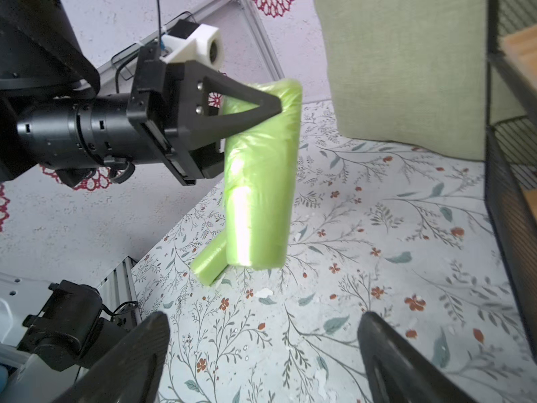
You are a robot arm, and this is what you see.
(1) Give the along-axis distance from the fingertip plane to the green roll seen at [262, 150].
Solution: Roughly 110 millimeters.
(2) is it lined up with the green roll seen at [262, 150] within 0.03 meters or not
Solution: No
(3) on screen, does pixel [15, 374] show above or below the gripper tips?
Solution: Below.
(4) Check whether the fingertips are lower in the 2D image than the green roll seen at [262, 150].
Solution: Yes.
